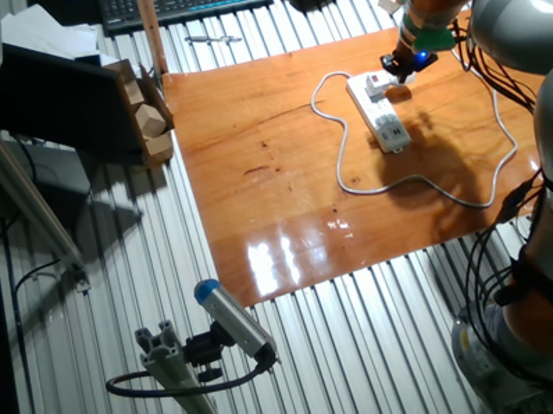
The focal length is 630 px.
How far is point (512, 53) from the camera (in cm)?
89.4
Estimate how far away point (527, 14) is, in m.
0.868
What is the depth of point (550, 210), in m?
0.901
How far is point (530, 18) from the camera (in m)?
0.866
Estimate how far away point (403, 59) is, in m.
1.305
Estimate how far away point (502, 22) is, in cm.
88.8
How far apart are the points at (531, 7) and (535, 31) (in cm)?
3.4
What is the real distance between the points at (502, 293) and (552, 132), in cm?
32.9
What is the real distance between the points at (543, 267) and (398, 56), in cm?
55.1
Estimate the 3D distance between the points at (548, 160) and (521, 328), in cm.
29.1
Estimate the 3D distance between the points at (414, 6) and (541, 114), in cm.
42.0
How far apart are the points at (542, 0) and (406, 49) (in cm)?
41.2
